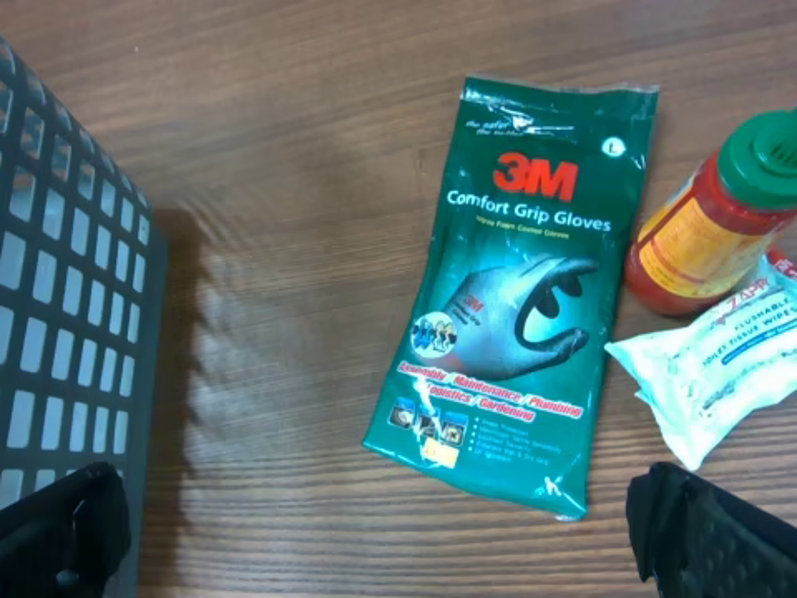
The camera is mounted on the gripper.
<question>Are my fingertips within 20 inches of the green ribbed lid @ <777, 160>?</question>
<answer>Yes</answer>
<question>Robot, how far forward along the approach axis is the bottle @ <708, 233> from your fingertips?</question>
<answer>About 17.7 centimeters</answer>
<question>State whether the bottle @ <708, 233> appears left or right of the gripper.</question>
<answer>Right</answer>
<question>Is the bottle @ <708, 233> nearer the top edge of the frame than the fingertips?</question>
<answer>Yes</answer>
